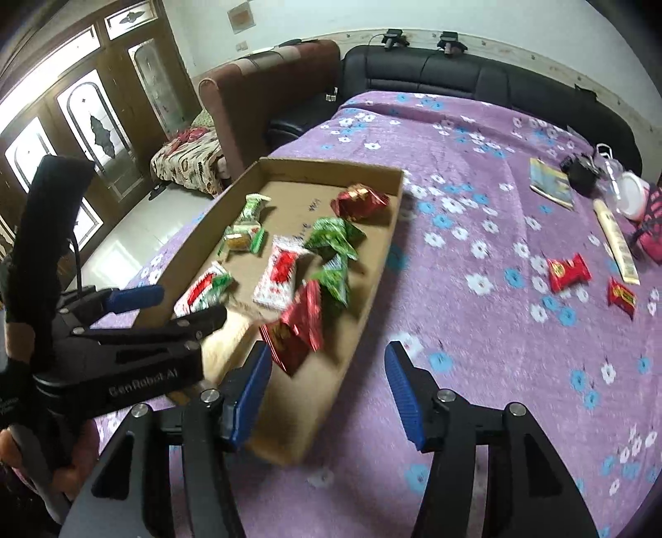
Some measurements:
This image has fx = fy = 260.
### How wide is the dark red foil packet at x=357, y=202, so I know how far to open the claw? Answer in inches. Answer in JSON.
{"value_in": 1.9}

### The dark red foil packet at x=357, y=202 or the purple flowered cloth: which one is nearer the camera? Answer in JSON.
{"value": "purple flowered cloth"}

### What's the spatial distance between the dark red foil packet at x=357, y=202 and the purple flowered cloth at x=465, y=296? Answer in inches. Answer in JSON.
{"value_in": 5.5}

